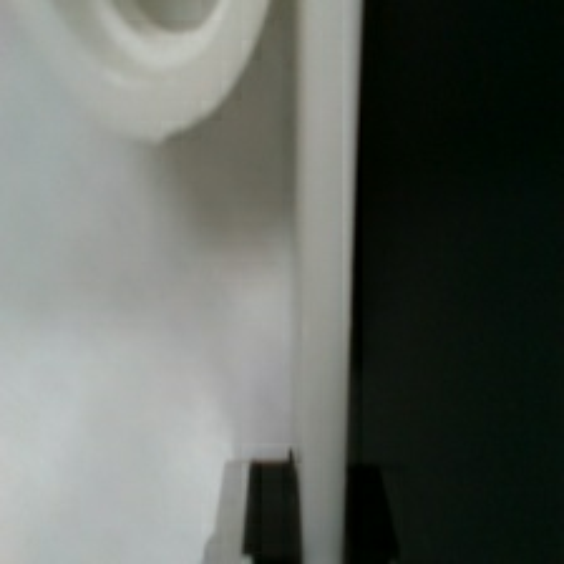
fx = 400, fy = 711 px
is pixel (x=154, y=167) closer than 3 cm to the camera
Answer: No
